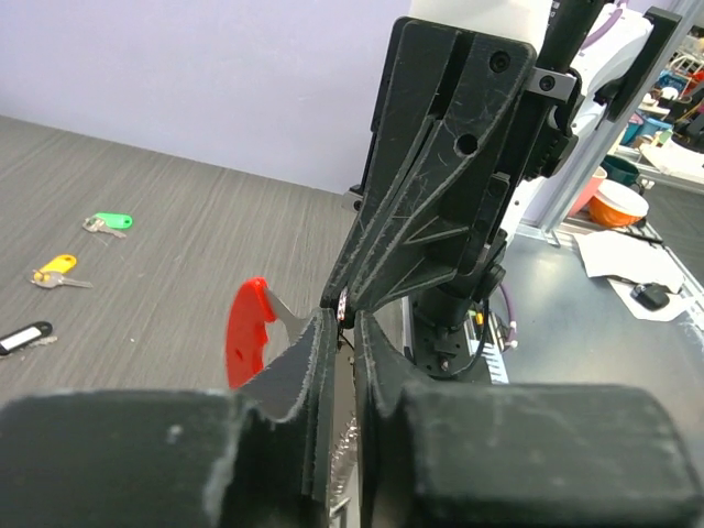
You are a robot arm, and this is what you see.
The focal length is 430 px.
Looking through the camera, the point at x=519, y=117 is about 0.18 meters away.
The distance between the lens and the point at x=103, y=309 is 0.45 meters.
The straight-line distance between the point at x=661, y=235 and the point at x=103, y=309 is 1.02 meters.
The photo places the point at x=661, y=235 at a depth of 0.89 meters.
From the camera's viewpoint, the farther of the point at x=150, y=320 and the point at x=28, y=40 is the point at x=28, y=40.
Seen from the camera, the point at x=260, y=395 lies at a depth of 0.08 meters.
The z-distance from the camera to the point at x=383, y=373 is 0.09 meters.
